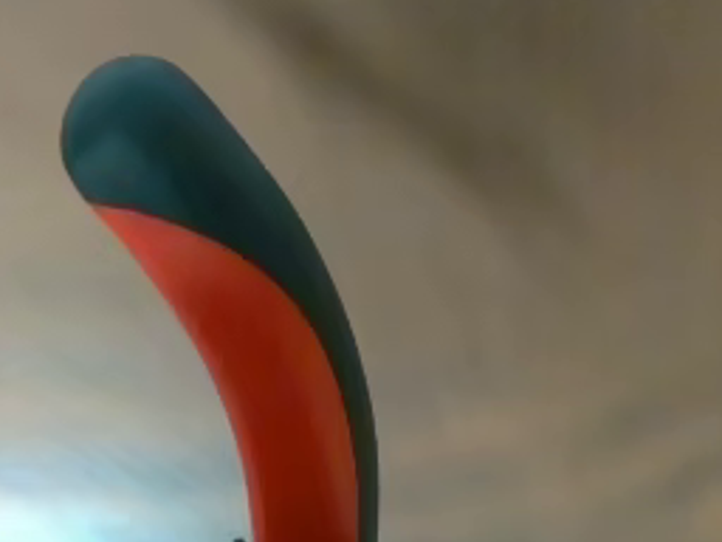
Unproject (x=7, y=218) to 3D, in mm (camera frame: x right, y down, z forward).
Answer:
(-94, -14, 238)

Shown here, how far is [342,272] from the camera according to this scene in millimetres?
244

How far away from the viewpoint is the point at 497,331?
0.246m

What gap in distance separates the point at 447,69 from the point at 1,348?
0.140 metres

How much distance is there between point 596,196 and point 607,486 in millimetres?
78

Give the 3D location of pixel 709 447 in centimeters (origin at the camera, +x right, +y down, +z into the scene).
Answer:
(9.3, 4.7, 24.9)

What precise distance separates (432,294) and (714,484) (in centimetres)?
9.1

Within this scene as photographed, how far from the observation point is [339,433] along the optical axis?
7.8 centimetres

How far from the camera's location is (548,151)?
0.810 feet

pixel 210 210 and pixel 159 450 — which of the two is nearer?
pixel 210 210

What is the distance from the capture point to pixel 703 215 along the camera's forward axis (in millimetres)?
249

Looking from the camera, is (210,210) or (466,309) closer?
(210,210)

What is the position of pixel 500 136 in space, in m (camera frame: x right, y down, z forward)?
(0.036, -0.035, 0.246)

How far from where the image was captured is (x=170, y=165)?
7.4cm

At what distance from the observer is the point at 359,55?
0.800 feet

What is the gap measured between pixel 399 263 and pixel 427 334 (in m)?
0.020

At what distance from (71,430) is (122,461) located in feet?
0.052

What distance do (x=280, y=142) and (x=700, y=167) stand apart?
0.111 metres

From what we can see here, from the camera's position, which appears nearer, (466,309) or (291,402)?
(291,402)

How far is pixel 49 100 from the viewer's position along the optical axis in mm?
239

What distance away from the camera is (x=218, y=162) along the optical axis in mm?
75
